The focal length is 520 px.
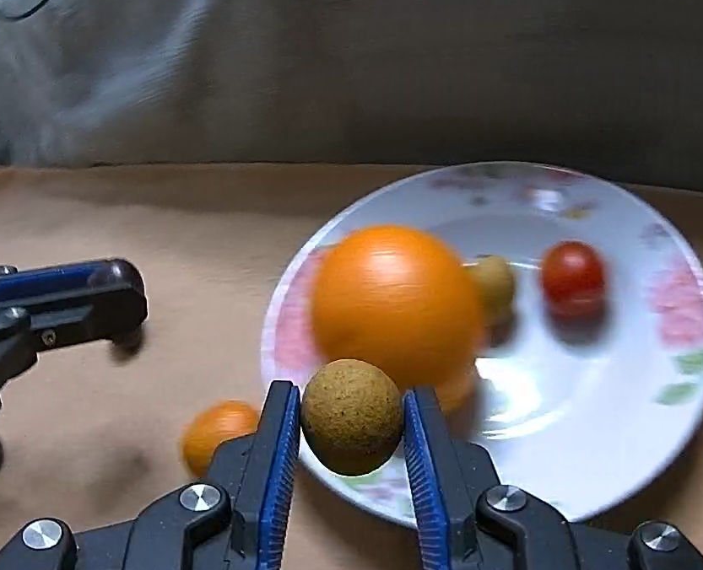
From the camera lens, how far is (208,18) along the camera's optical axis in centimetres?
24.4

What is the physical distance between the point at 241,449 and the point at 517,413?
12.4 centimetres

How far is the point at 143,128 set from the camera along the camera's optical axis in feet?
1.036

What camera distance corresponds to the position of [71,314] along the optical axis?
154mm

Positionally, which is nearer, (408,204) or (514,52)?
(514,52)

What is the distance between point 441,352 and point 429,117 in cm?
14.3

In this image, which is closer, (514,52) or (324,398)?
(324,398)

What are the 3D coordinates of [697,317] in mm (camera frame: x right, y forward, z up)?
(129, 163, -13)

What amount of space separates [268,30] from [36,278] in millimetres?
163

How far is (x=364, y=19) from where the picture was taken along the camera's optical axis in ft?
0.734

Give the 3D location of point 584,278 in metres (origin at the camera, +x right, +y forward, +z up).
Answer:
(0.092, 0.192, 0.002)

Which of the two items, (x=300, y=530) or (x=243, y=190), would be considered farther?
(x=243, y=190)

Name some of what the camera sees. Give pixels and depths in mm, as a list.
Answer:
- tan-brown round fruit (351, 427): 113 mm
- small yellow-green fruit (494, 283): 203 mm
- red cherry tomato (572, 275): 194 mm
- small orange (210, 427): 185 mm

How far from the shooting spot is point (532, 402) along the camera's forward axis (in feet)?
0.619

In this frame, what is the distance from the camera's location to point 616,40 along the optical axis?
189 mm

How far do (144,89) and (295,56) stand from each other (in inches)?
4.36

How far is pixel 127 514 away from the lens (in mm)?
194

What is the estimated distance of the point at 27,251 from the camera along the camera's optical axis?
1.182 feet
